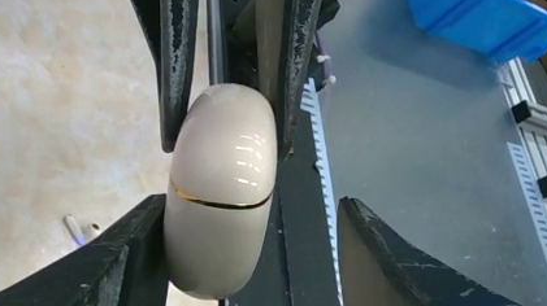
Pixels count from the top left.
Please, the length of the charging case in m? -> 0.049
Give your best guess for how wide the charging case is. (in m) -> 0.022
